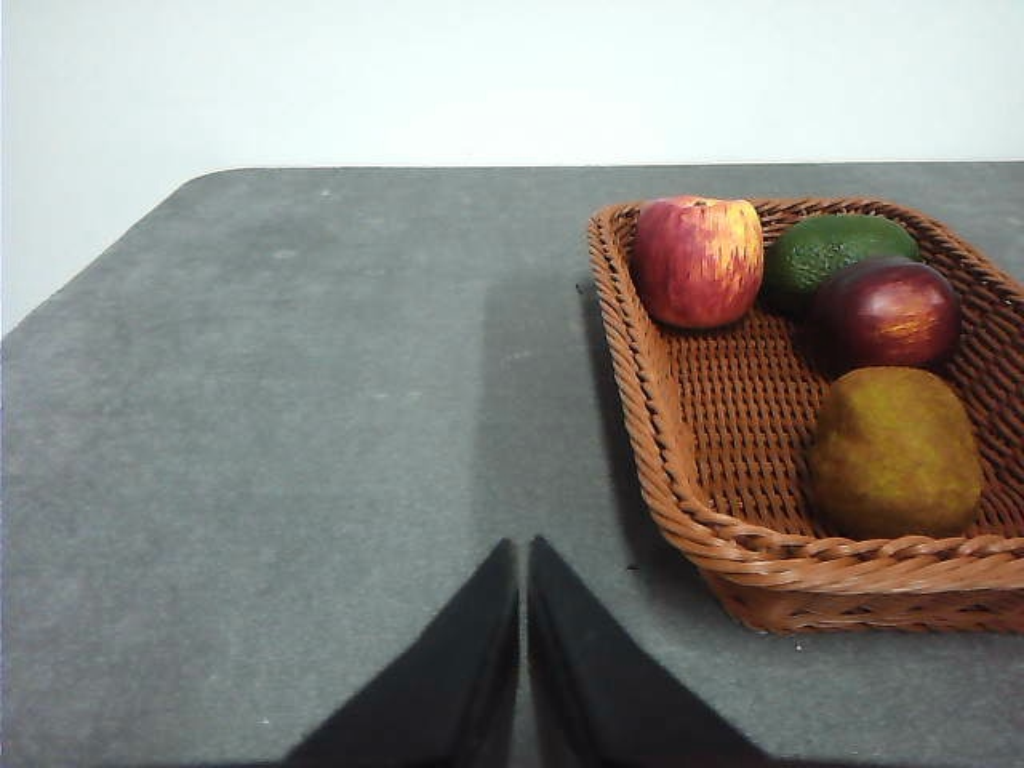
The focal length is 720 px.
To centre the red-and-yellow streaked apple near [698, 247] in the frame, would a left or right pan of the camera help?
right

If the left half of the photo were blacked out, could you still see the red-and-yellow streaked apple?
yes

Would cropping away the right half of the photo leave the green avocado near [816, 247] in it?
no

